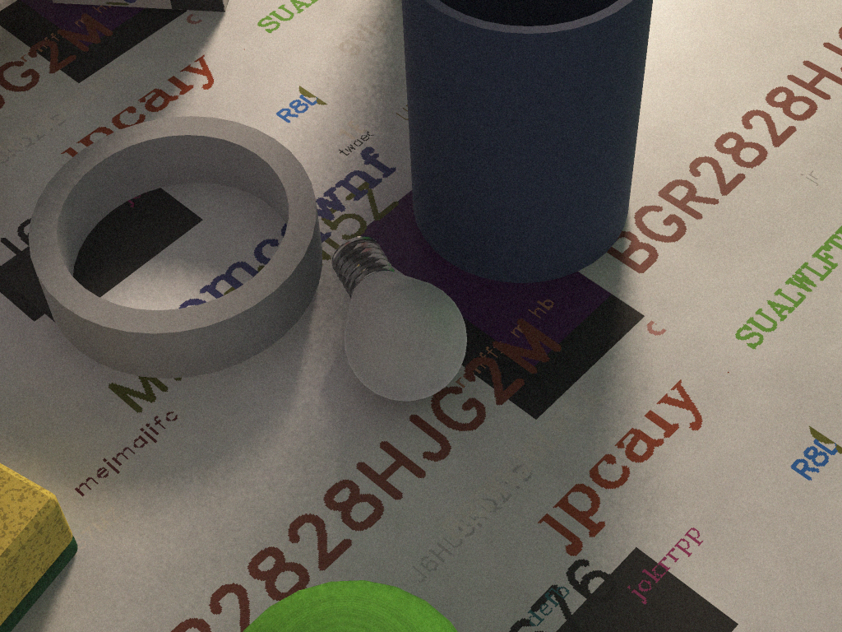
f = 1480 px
The distance from the camera to the bulb @ (397, 326) is 439 millimeters.
The distance from the camera to the spot at (578, 162) is 452 millimeters.
From the viewpoint, the spot at (20, 126) is farther than the spot at (600, 559) by approximately 116 millimeters.
